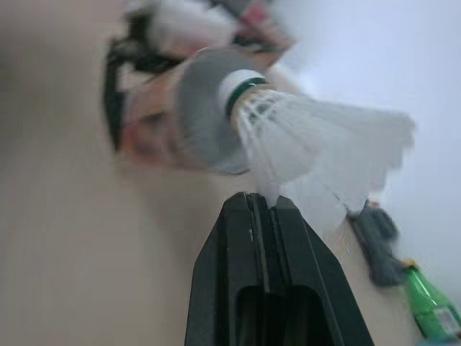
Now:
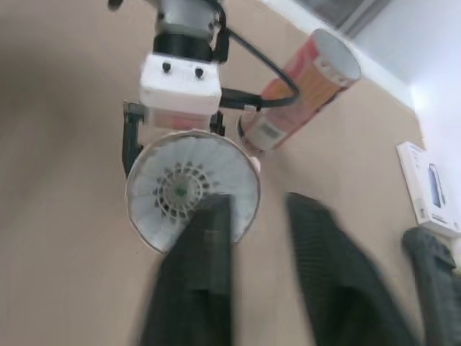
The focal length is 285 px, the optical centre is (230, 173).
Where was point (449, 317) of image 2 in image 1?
[362, 239]
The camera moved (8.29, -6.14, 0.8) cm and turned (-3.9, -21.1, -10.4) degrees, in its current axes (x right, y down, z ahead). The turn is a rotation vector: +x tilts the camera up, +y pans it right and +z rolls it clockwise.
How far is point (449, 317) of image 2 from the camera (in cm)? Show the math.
In image 1: (362, 239)
Lens distortion: small
Without the rotation = (362, 239) rotated by (3.9, 21.1, 10.4) degrees = (500, 274)
Shift in x = 500 - 449 = 51 px
Pixels from centre = 500 - 230 = 270 px
Depth = (focal length * move right - pixels from centre * move ahead) / shift = (285 * 8.29 - 270 * 0.8) / 51 = (2362.65 - 216) / 51 = 2146.65 / 51 = 42.1 cm
